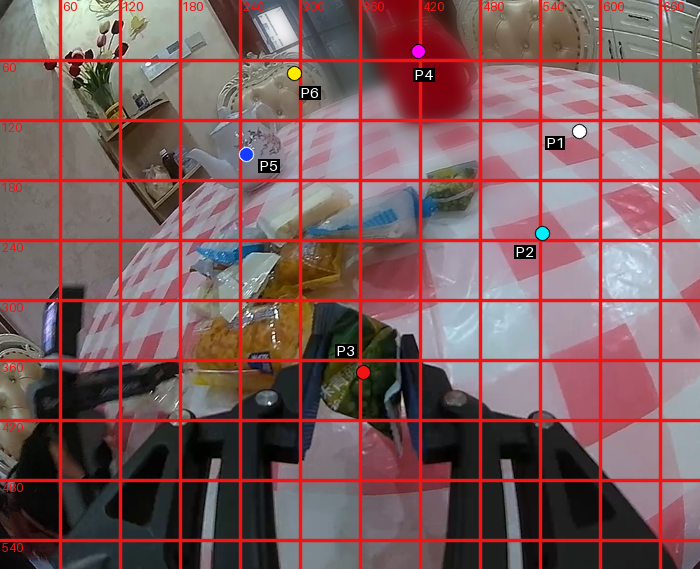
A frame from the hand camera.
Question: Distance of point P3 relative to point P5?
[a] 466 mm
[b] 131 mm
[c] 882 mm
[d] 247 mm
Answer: [a]

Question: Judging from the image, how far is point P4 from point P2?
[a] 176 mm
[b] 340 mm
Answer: [b]

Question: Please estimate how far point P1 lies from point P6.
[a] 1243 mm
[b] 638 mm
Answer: [a]

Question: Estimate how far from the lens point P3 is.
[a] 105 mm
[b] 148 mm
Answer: [a]

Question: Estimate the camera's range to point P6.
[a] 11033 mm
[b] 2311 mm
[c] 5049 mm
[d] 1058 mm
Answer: [d]

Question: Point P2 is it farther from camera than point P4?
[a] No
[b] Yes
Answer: [a]

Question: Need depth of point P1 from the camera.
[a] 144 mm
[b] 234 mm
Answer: [b]

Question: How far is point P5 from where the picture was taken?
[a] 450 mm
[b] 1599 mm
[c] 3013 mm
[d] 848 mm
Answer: [a]

